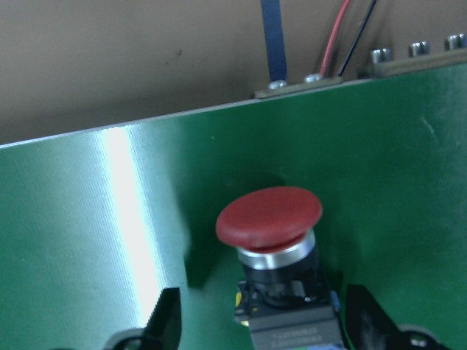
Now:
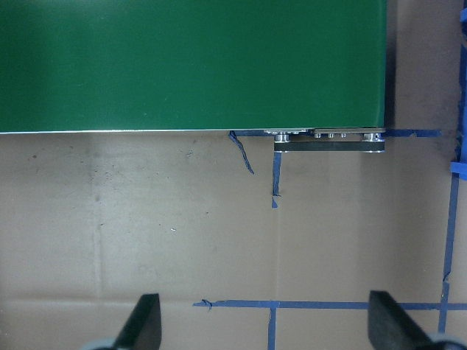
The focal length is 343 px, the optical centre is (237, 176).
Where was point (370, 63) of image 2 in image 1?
out of view
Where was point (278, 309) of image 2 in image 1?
out of view
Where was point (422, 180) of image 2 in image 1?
out of view
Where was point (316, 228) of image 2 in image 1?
out of view
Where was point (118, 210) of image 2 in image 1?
out of view
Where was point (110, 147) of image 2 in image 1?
out of view
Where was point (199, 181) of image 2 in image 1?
out of view
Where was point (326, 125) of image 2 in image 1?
out of view
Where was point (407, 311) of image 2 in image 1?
on the gripper
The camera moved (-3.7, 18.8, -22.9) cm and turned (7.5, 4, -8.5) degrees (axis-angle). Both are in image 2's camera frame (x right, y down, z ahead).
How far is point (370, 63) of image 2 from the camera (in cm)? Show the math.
Match in image 1: out of view, so can't triangulate
Estimated depth ≈ 37.3 cm
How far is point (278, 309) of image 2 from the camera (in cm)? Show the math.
Match in image 1: out of view, so can't triangulate
Estimated depth ≈ 48.4 cm
